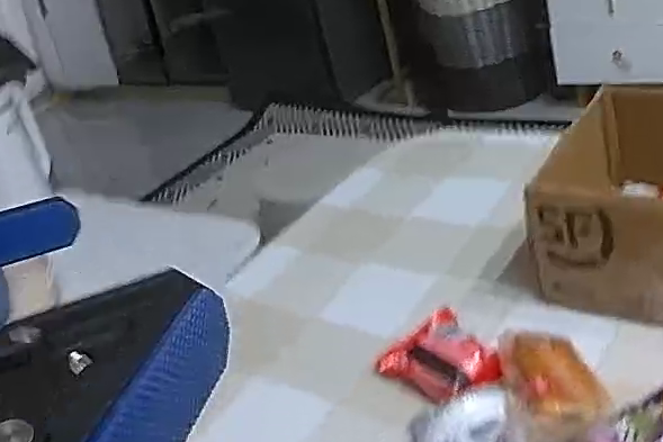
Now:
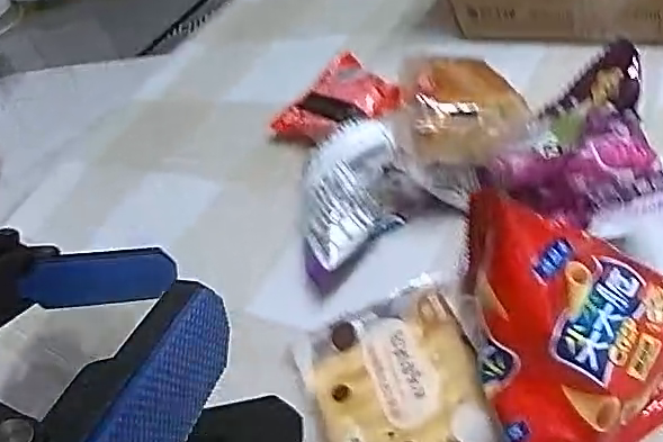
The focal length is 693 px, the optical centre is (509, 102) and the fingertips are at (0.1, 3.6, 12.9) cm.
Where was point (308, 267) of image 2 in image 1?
out of view
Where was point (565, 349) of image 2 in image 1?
out of view
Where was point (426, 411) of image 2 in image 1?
out of view
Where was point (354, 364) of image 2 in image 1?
out of view
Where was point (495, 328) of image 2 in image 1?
out of view
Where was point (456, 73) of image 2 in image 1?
[556, 365]
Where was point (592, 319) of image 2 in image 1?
out of view
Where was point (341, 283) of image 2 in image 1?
out of view
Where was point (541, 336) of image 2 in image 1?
out of view
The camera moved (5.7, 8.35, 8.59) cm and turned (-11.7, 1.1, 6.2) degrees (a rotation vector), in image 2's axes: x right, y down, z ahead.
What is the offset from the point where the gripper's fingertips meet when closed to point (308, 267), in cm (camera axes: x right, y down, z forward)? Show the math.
In image 1: out of view, so can't triangulate
Depth ≈ 31.4 cm
Right of the camera ≈ -9.5 cm
Down from the camera ≈ 7.9 cm
Offset = (right, down, depth) - fingertips = (-9.5, 7.9, 31.4) - (0.1, 3.6, 12.9) = (-9.6, 4.3, 18.5) cm
Would closing now pinch that exact spot? no
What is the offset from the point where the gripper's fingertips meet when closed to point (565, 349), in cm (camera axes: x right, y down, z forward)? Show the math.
In image 1: out of view, so can't triangulate
Depth ≈ 19.4 cm
Right of the camera ≈ 1.7 cm
Down from the camera ≈ 7.3 cm
Offset = (right, down, depth) - fingertips = (1.7, 7.3, 19.4) - (0.1, 3.6, 12.9) = (1.6, 3.7, 6.5) cm
Would closing now pinch that exact spot? no
